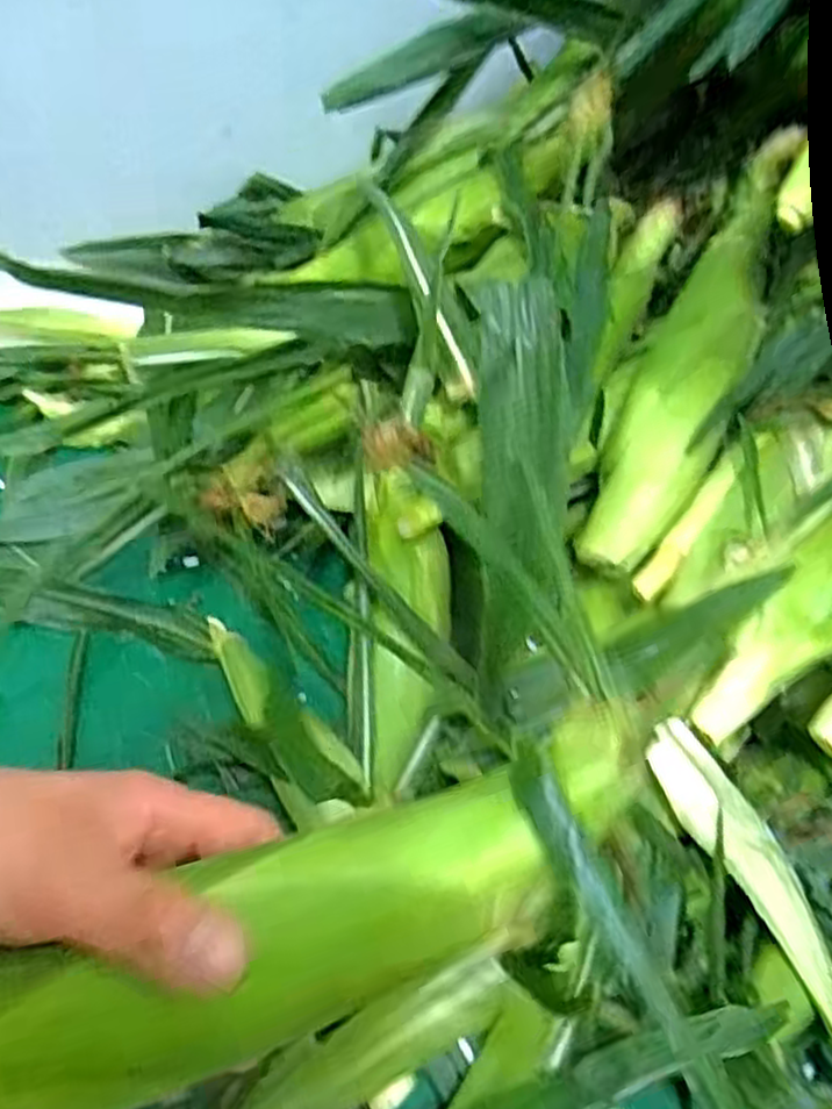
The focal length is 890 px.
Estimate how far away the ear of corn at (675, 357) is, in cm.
53.3
